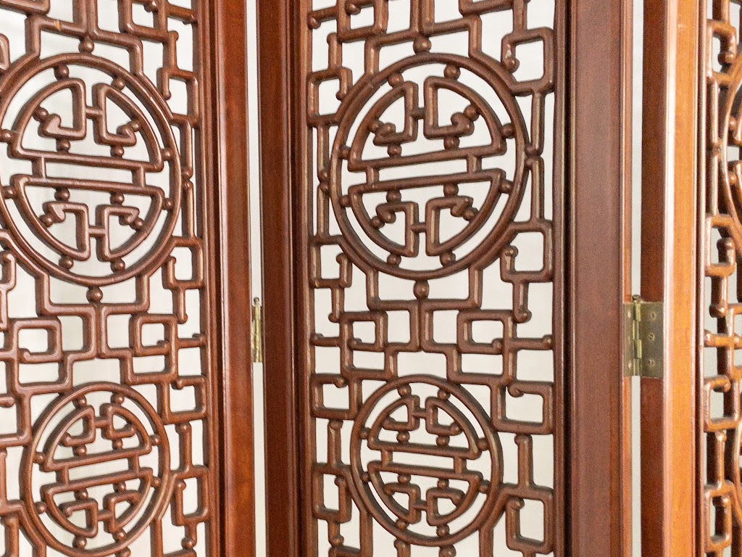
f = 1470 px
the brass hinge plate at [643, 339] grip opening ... 32 millimeters
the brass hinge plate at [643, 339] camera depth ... 1146 millimeters
